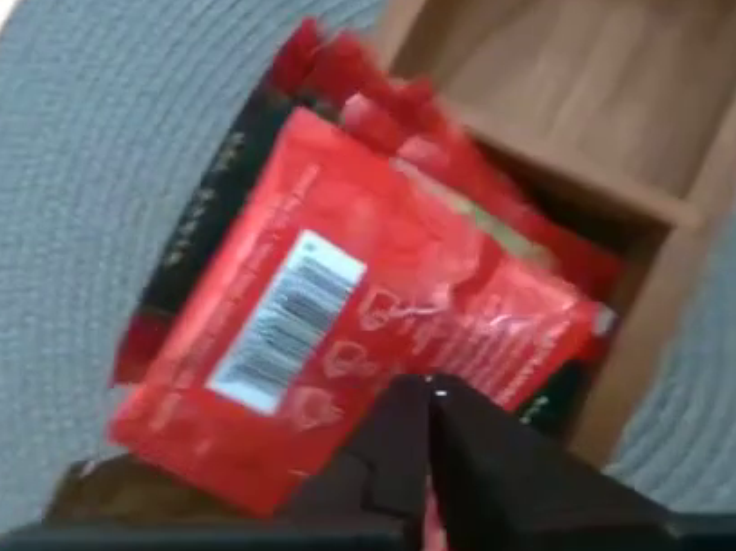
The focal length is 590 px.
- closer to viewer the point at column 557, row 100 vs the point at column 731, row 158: The point at column 731, row 158
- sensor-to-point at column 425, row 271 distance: 10 cm
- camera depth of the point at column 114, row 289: 18 cm
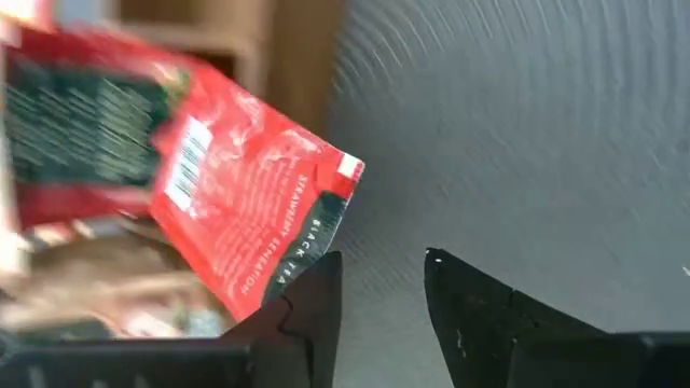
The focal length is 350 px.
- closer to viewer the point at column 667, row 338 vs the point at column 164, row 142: The point at column 667, row 338
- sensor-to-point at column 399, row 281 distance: 16 cm
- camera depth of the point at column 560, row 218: 13 cm
